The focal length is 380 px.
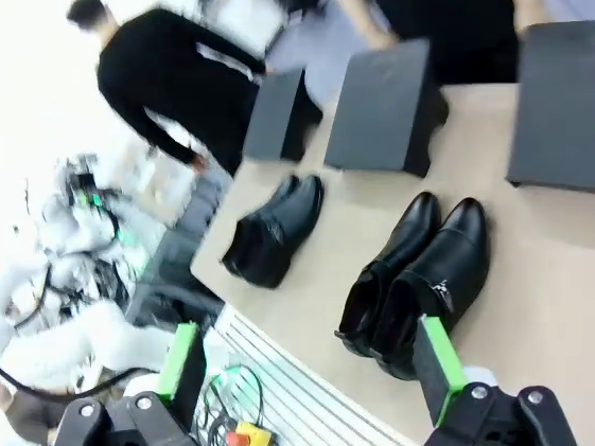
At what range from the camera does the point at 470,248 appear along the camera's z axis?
480 millimetres

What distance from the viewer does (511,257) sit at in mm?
466

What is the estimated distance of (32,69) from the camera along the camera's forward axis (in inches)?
129.45

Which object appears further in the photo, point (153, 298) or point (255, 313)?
point (153, 298)

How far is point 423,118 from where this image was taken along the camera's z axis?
2.043ft

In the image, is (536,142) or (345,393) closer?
(536,142)

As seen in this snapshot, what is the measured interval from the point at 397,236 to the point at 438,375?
470 millimetres

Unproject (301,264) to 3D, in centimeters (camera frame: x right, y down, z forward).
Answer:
(0.9, 8.5, 78.6)

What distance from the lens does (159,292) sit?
6.652ft

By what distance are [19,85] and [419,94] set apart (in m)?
4.364

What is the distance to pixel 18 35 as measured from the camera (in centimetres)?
311.1

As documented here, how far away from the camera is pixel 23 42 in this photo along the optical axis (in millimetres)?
3167

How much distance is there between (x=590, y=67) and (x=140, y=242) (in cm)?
224.5

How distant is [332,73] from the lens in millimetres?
2934

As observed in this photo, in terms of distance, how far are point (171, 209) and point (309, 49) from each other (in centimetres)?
235.7

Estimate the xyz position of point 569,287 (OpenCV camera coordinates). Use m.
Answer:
(0.335, 0.079, 0.386)

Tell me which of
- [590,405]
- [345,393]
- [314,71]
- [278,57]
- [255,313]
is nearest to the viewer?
[590,405]
